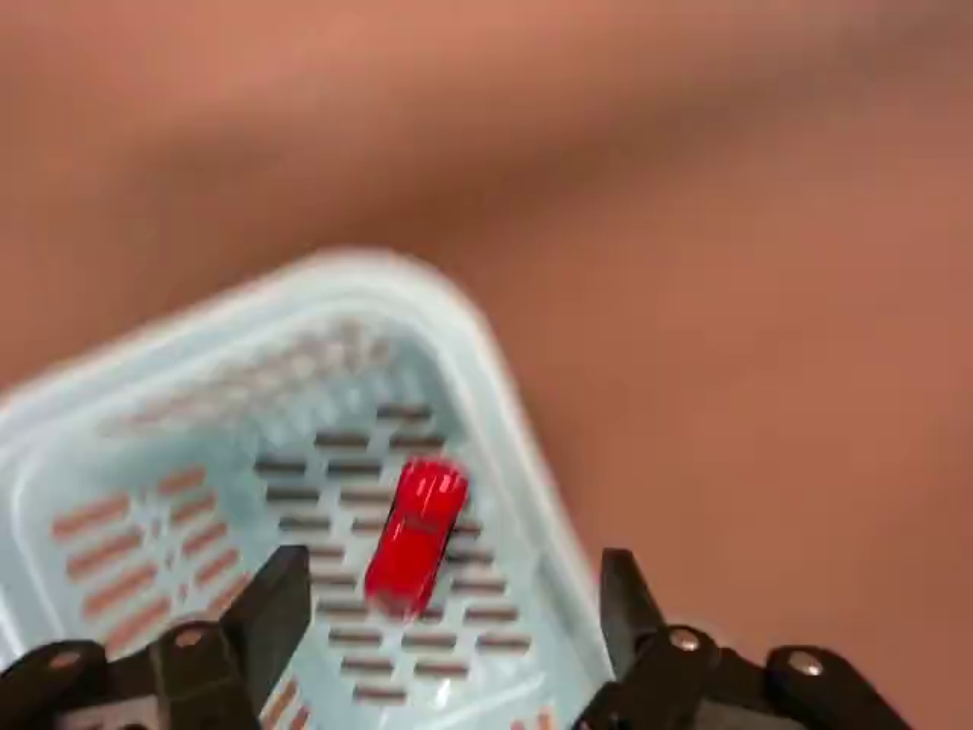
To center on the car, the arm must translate left.
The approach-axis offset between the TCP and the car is 8.0 in.
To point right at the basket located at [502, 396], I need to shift 0.5 in right and 1.3 in up.
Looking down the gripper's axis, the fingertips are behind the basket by 3.1 in.
